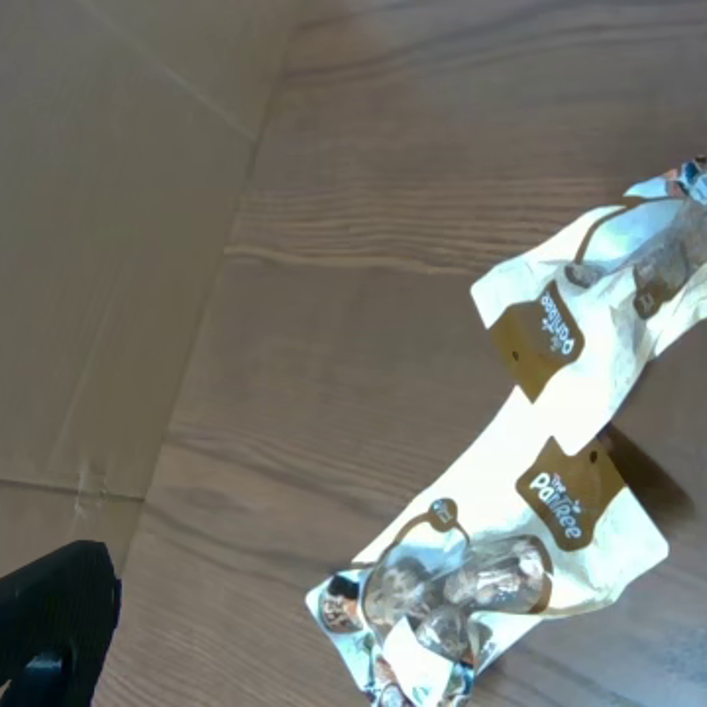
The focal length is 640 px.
Compute the lateral displacement of the beige snack packet @ (684, 254) from the center of the fingertips. (Unit: cm) Just the number. Positive means right.
Answer: 16.2
I want to know how far the beige snack packet @ (684, 254) is from the camera. (Unit: cm) Just the number.
Answer: 38.6
